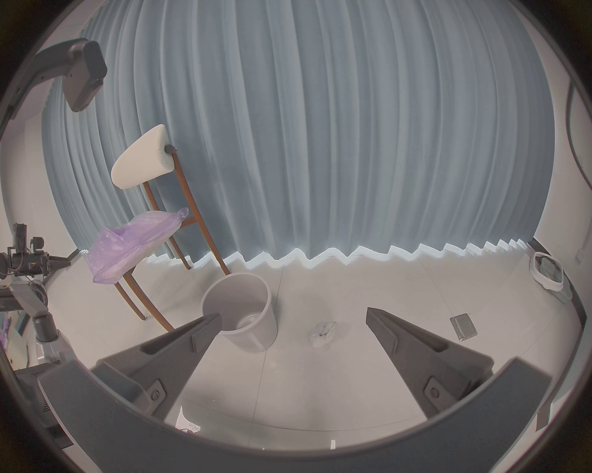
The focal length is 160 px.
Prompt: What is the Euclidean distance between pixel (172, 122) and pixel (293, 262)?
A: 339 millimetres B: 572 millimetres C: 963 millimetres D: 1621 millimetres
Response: C

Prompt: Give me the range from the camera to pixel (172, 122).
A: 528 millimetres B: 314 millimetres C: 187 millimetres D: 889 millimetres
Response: A

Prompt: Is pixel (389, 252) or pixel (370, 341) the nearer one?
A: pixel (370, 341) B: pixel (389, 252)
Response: A

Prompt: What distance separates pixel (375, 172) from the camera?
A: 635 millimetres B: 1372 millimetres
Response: A

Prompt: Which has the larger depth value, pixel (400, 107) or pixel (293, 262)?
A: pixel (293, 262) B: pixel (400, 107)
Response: A

